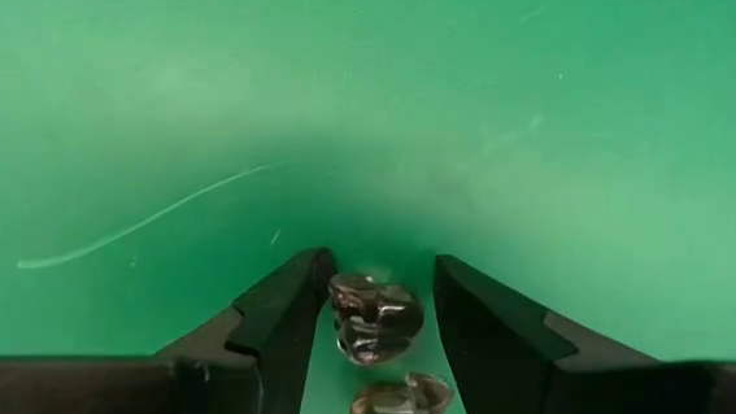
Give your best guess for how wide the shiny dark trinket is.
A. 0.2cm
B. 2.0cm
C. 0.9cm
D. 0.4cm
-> B
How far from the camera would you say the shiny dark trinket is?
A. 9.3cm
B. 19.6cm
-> A
